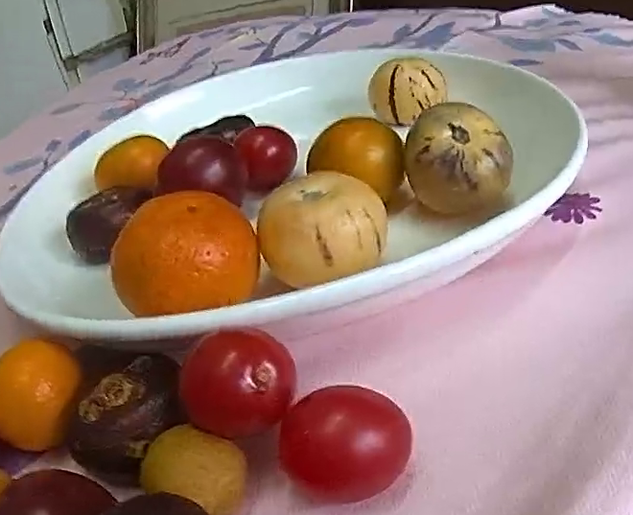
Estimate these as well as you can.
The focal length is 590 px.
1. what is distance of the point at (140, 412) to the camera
Roughly 15.4 centimetres from the viewpoint.
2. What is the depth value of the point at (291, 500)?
The depth is 14.0 centimetres.
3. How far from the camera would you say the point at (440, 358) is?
The camera is 16.9 centimetres from the point at (440, 358).
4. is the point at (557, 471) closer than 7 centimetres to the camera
no
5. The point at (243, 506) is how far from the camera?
Depth: 14.1 centimetres.
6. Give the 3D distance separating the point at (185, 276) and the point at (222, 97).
Roughly 21.4 centimetres.
